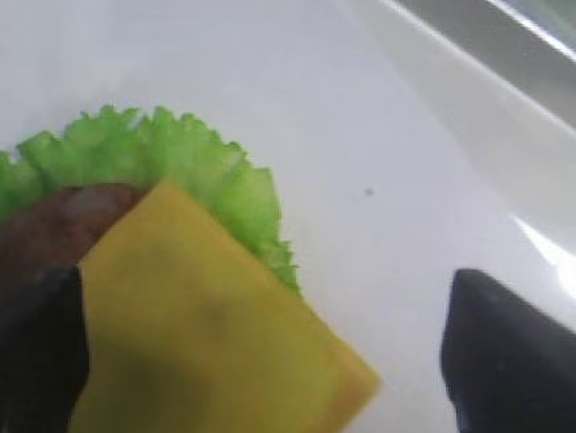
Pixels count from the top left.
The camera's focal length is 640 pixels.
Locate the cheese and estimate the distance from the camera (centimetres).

199,375, 16.9 centimetres

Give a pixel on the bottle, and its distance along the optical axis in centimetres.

I can't spot any bottle.

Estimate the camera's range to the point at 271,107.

21.6 centimetres

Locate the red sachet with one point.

I can't find the red sachet in this picture.

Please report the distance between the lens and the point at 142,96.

21.7 centimetres

